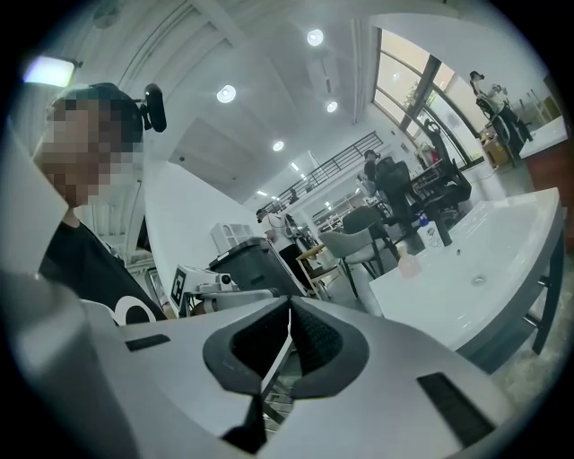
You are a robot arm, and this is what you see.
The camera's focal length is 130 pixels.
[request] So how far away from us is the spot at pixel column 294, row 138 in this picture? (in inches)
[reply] Depth: 221.0 inches.
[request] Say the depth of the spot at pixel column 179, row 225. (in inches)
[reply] I'd say 73.1 inches.
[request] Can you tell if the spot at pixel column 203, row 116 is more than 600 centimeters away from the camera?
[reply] No
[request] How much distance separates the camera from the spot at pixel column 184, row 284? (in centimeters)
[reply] It's roughly 15.9 centimeters from the lens.
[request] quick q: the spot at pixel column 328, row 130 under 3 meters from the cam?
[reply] No
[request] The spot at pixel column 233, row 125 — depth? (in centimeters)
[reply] It's 419.2 centimeters away.
